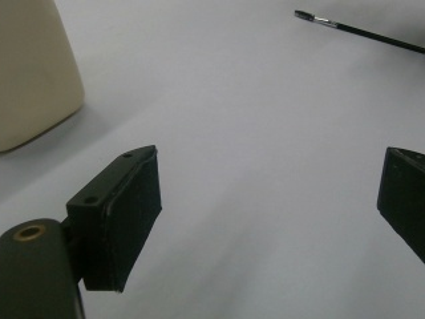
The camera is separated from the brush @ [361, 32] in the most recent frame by 35.1 cm.
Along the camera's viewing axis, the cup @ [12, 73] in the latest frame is 17.5 cm out.
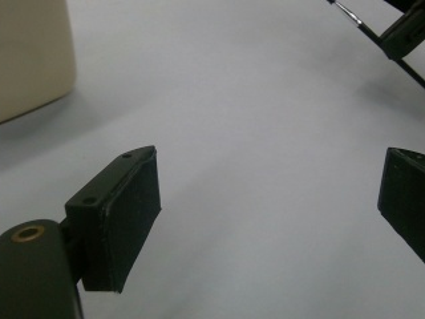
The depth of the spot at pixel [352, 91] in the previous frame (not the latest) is 28.2 cm.
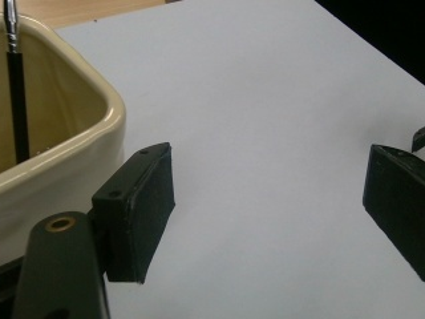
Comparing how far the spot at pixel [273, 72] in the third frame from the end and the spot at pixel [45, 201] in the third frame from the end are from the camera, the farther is the spot at pixel [273, 72] in the third frame from the end.
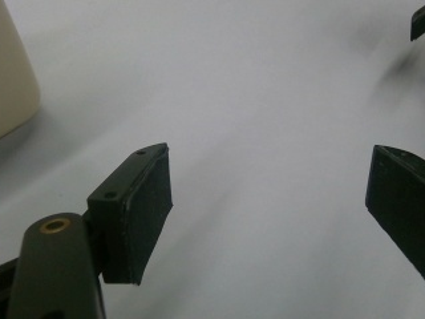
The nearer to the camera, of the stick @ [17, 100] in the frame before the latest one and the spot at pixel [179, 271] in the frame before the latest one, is the stick @ [17, 100] in the frame before the latest one.
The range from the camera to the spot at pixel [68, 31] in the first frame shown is 30.4 cm.
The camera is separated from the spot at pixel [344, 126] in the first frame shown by 24.8 cm.
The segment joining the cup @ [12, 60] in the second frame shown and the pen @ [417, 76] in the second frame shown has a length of 32.5 cm.
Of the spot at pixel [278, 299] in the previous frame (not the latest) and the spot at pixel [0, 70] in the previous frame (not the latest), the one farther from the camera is the spot at pixel [278, 299] in the previous frame (not the latest).
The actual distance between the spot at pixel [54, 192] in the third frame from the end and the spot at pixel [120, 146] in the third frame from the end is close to 4.6 cm.
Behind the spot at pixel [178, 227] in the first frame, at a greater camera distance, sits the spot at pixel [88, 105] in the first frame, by 5.9 cm.
